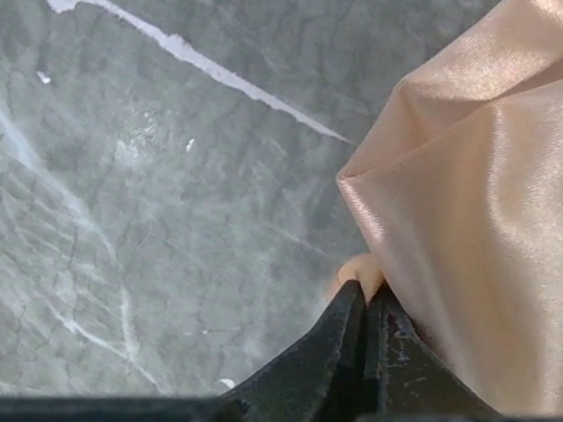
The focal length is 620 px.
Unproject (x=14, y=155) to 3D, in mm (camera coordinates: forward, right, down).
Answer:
(206, -80, -17)

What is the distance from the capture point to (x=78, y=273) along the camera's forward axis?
0.219 metres

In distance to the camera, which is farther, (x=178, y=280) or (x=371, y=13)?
(x=178, y=280)

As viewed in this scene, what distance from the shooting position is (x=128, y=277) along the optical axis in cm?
21.5

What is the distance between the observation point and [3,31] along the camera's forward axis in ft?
0.621

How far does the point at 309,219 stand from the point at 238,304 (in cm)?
4.1

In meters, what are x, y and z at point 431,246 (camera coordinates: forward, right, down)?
(0.125, 0.031, 0.007)

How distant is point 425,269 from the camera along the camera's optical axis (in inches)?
4.91

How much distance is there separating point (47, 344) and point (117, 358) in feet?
0.083

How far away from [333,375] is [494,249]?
56 mm

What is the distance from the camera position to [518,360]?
12.9cm

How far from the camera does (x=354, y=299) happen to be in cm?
12.7

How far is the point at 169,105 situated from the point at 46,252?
0.070 metres

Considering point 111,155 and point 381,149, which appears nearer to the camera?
point 381,149

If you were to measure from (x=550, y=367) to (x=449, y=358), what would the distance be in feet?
0.080

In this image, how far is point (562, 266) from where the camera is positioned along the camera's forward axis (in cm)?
12.4

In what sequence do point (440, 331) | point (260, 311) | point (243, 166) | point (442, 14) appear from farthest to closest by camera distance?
point (260, 311) > point (243, 166) > point (442, 14) > point (440, 331)

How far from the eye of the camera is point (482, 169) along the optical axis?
127 millimetres

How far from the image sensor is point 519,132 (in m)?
0.125

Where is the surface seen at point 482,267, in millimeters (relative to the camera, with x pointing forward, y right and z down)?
(128, 44, 12)

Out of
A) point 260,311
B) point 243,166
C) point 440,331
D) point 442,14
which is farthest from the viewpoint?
point 260,311

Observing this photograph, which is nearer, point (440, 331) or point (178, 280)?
point (440, 331)

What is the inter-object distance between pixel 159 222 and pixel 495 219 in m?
0.113
